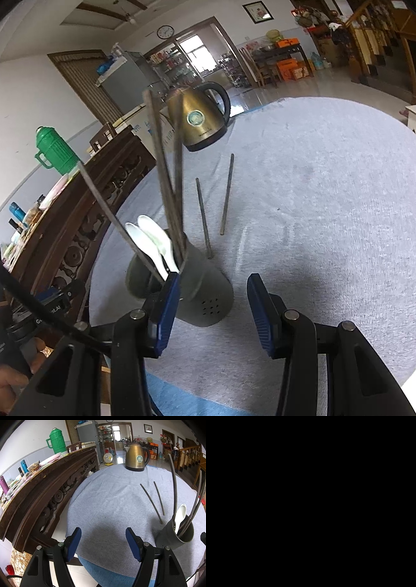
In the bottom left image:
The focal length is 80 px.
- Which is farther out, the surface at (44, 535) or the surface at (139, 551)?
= surface at (44, 535)
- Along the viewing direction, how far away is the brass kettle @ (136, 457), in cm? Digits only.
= 41.7
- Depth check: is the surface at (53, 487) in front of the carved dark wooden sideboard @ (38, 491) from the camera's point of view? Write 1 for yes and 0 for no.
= 0
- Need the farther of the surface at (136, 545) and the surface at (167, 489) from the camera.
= surface at (167, 489)
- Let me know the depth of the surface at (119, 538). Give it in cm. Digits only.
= 21.7
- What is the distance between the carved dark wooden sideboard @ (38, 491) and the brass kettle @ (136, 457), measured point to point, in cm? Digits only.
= 57.6
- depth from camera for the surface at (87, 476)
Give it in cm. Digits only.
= 59.2
